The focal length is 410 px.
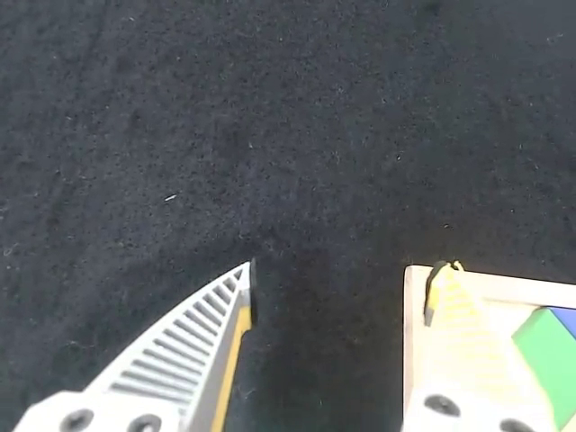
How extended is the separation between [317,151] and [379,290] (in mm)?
65

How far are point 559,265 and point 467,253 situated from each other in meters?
0.045

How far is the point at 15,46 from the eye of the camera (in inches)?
6.80

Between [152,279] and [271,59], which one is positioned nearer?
[152,279]

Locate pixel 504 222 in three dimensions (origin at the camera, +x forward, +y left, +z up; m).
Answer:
(0.186, -0.102, -0.005)

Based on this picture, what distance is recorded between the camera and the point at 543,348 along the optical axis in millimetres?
167

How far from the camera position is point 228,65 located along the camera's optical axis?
186 millimetres

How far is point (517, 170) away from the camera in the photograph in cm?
19.5

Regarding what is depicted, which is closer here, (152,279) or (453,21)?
(152,279)

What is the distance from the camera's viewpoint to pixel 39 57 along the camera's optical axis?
17.3 cm

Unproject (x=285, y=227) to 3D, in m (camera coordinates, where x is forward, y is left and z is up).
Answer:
(0.170, -0.003, -0.007)

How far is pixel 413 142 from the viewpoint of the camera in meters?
0.190

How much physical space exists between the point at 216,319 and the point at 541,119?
19.3 cm

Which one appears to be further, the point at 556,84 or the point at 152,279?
the point at 556,84

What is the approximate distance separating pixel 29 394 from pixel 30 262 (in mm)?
46

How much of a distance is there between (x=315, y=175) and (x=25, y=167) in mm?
116

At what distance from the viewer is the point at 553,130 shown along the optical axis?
0.670 ft

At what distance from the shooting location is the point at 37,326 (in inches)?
5.75

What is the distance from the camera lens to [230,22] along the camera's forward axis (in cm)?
19.2

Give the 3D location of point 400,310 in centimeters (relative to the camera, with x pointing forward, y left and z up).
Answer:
(16.8, -5.0, -4.1)

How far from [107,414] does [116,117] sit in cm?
13.1
